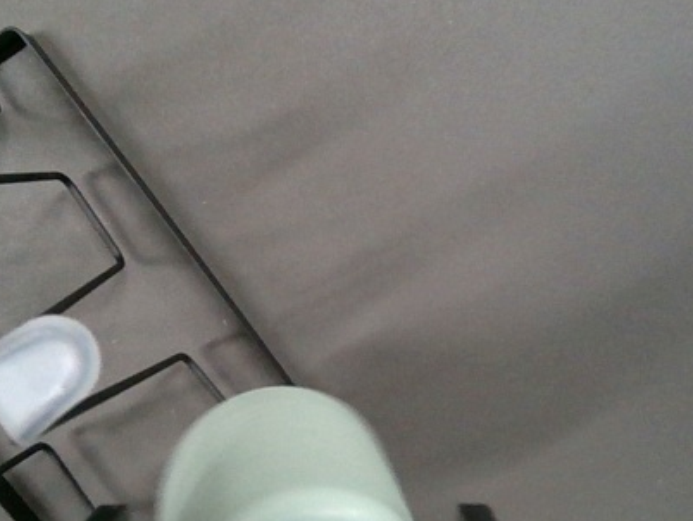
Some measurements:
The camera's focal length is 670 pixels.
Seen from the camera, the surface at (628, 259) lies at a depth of 0.298 m.
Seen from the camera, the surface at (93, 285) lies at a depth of 0.279 m.
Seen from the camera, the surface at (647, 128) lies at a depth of 0.293 m.
